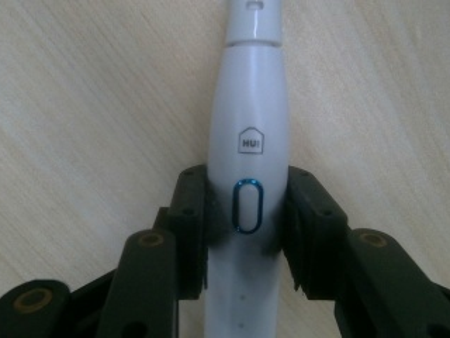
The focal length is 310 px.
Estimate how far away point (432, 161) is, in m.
0.114
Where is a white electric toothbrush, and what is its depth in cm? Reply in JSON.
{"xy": [249, 140], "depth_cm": 8.1}
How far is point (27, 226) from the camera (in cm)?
11.7
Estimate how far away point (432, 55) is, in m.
0.104
